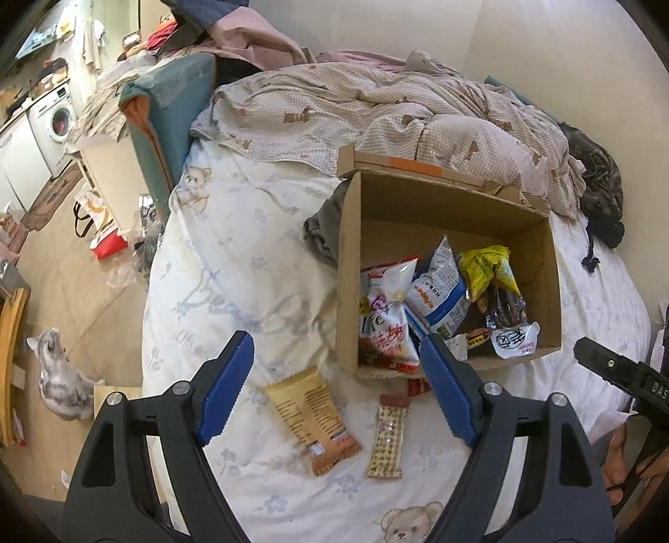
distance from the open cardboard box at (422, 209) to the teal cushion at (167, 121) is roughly 0.438 meters
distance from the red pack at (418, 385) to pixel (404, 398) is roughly 0.021 meters
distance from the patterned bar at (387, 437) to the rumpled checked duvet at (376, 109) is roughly 0.640 meters
